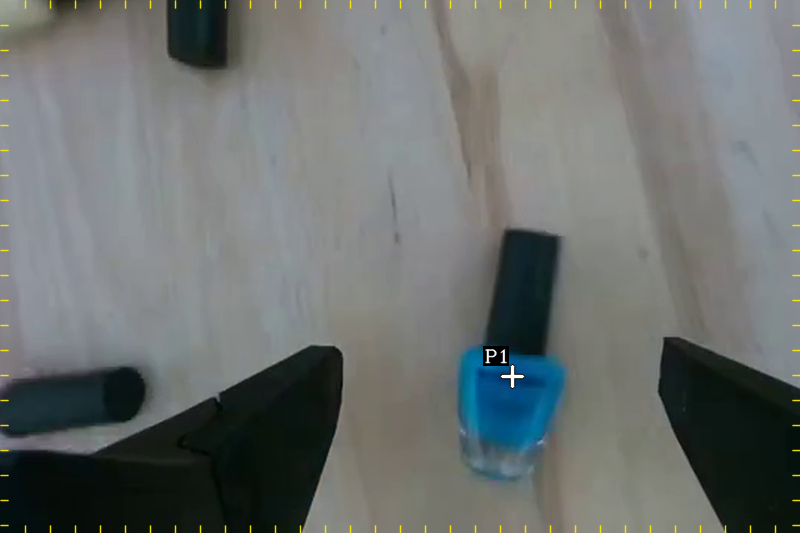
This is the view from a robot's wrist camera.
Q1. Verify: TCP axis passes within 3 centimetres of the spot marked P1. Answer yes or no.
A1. yes

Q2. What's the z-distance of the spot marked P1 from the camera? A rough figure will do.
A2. 12 centimetres

